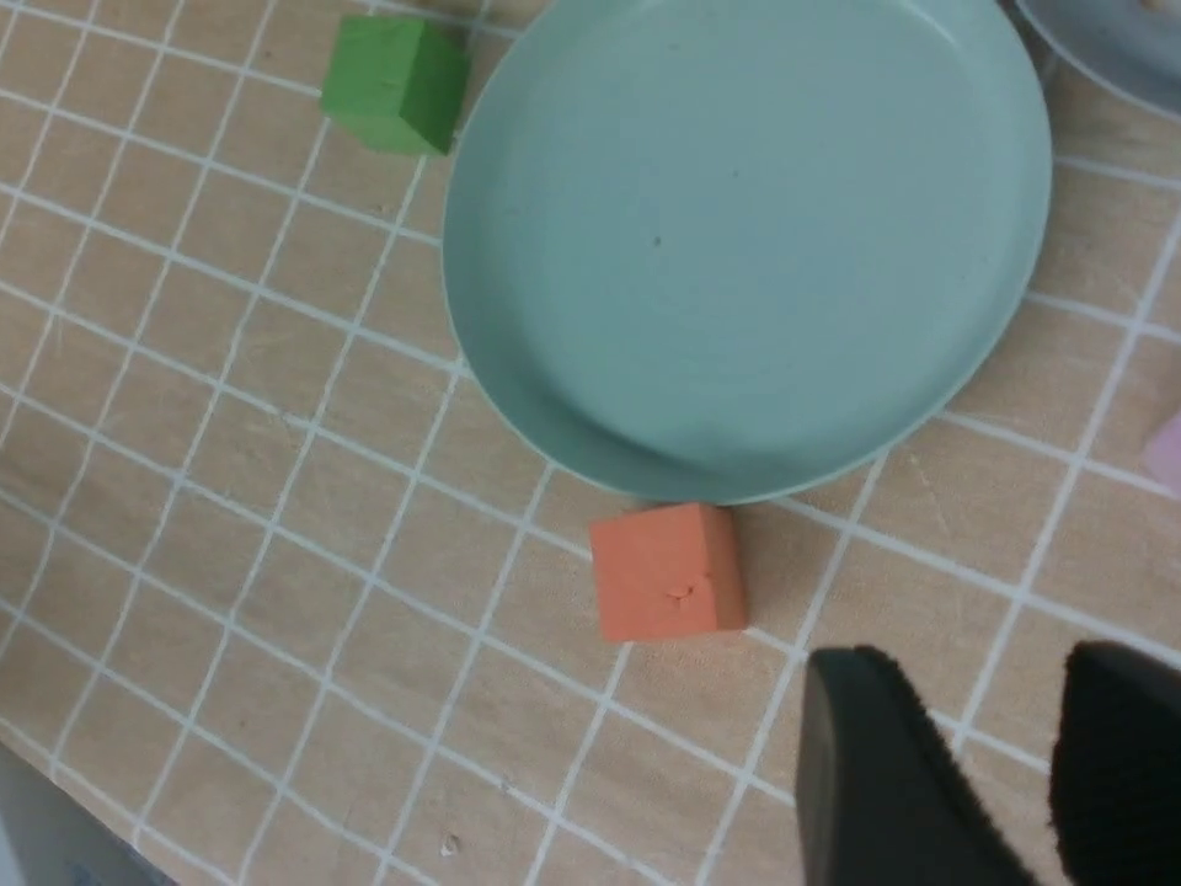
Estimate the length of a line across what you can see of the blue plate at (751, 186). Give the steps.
Real span ≈ 18.3 cm
Endpoints: (444, 251), (1037, 251)
Span in pixels = 1037 - 444 = 593 px
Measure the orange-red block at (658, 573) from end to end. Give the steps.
Real span ≈ 4.3 cm
Endpoints: (596, 581), (739, 563)
Span in pixels = sqrt((739 - 596)^2 + (581 - 563)^2) = 144 px
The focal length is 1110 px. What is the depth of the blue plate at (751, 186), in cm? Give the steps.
Depth = focal length * real span / span in pixels = 1110 * 18.3 / 593 = 34.3 cm
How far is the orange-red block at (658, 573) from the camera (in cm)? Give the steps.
Depth = focal length * real span / span in pixels = 1110 * 4.3 / 144 = 33.1 cm
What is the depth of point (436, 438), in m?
0.390
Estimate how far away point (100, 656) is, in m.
0.437
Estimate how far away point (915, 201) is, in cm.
33.2
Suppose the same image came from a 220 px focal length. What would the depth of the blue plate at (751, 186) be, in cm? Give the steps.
Depth = focal length * real span / span in pixels = 220 * 18.3 / 593 = 6.8 cm
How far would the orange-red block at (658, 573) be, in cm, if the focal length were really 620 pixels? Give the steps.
Depth = focal length * real span / span in pixels = 620 * 4.3 / 144 = 18.5 cm
